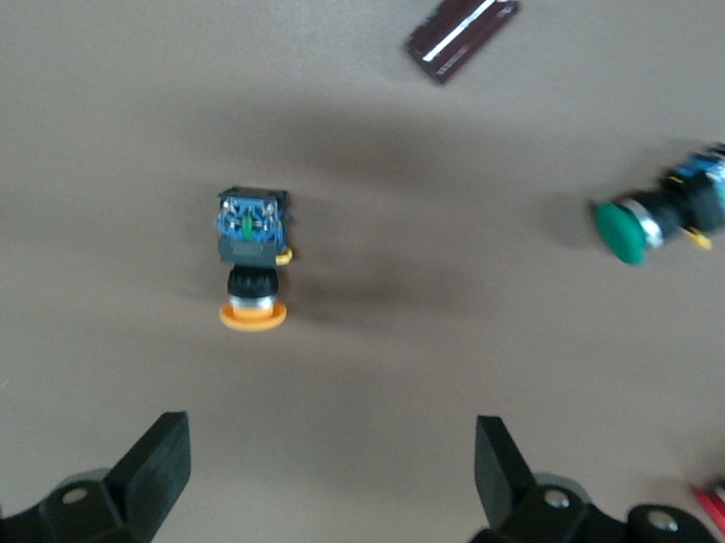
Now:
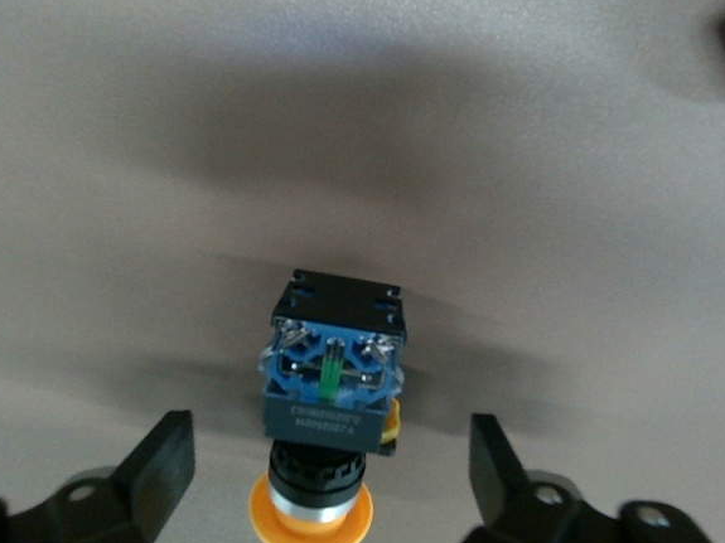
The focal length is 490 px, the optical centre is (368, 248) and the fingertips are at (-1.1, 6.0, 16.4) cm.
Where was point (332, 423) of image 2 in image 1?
[250, 251]
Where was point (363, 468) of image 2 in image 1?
[277, 283]
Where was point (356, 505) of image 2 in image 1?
[275, 304]
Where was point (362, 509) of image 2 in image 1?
[280, 308]
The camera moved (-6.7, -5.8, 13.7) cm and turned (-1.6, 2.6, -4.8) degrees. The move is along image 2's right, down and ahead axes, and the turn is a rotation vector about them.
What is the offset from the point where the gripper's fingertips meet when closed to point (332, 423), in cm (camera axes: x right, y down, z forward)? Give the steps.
In image 1: (250, 251)
Lens distortion: small
With the camera's turn undone = (250, 251) rotated by (1.6, -2.6, 4.8) degrees = (227, 226)
Parallax in y = 226 − 423 = -197 px
Pixels from centre = 226 − 248 = -22 px
Depth = (focal length × move down − pixels from centre × move ahead) / parallax = (490 × (-5.8) − (-22) × 13.7) / (-197) = (-2842 − (-301.4)) / (-197) = -2540.6 / (-197) = 12.9 cm
Right of the camera = (x − centre x) × depth / focal length = (332 − 368) × 12.9 / 490 = -0.9 cm
Down from the camera = (y − centre y) × depth / focal length = (423 − 248) × 12.9 / 490 = 4.6 cm
Offset = (right, down, depth) − fingertips = (-0.9, 4.6, 12.9) − (-1.1, 6.0, 16.4) = (0.2, -1.4, -3.5) cm
Between the fingers? maybe
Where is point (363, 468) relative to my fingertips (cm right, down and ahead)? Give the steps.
In image 1: (277, 283)
Lens distortion: small
With the camera's turn undone = (277, 283) rotated by (1.6, -2.6, 4.8) degrees = (252, 261)
Parallax in y = 261 − 468 = -207 px
Pixels from centre = 261 − 248 = 13 px
Depth = (focal length × move down − pixels from centre × move ahead) / parallax = (490 × (-5.8) − 13 × 13.7) / (-207) = (-2842 − 178.1) / (-207) = -3020.1 / (-207) = 14.6 cm
Right of the camera = (x − centre x) × depth / focal length = (363 − 368) × 14.6 / 490 = -0.1 cm
Down from the camera = (y − centre y) × depth / focal length = (468 − 248) × 14.6 / 490 = 6.6 cm
Offset = (right, down, depth) − fingertips = (-0.1, 6.6, 14.6) − (-1.1, 6.0, 16.4) = (1.0, 0.6, -1.8) cm
Between the fingers? yes
